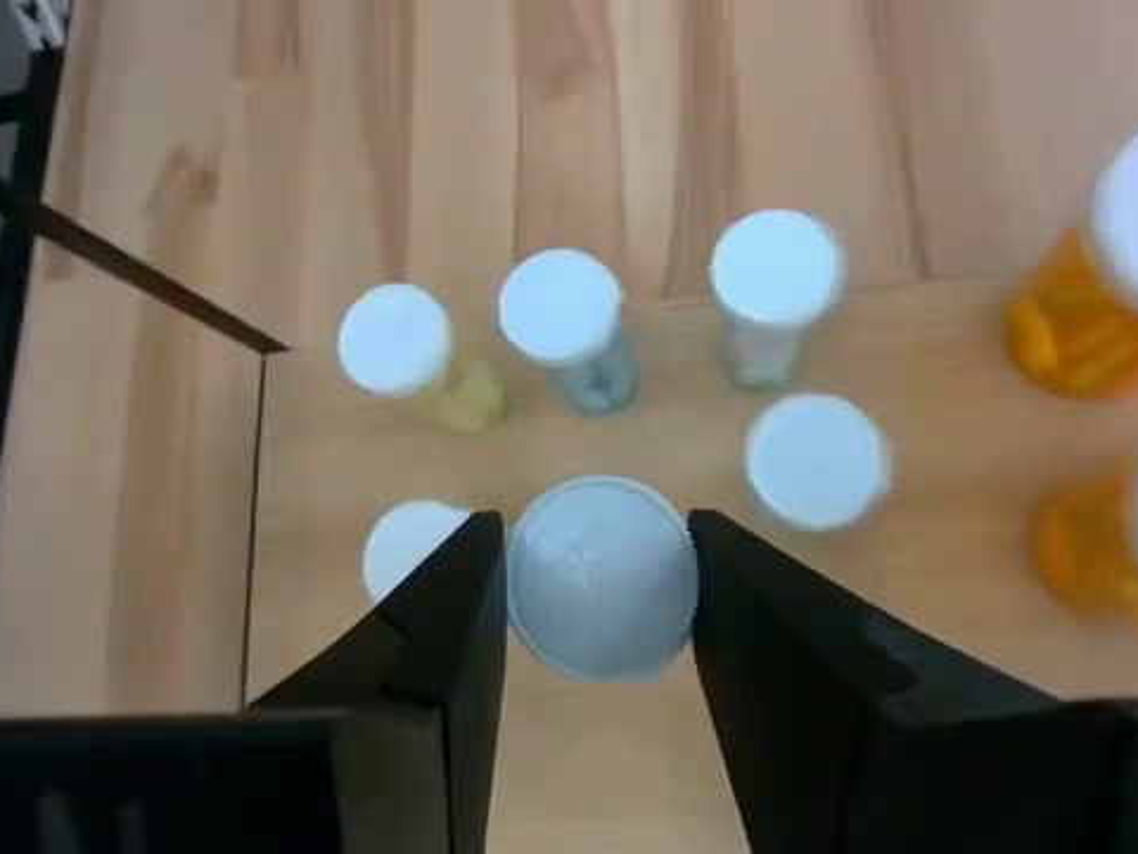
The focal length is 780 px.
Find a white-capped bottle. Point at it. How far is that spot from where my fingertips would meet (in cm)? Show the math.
Where the fingertips would meet: at (613, 554), depth ≈ 10.9 cm
White-capped bottle: at (598, 577), depth ≈ 10.2 cm
Ahead = object depth - fingertip depth = 10.2 - 10.9 = -0.7 cm
Right of the fingertips ≈ -0.3 cm
Down from the fingertips ≈ 0.2 cm
Distance = √(ahead² + right² + down²) = √((-0.7)² + (-0.3)² + 0.2²) = 0.8 cm
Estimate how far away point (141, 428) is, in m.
0.317
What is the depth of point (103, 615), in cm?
30.2
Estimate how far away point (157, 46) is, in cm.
36.5
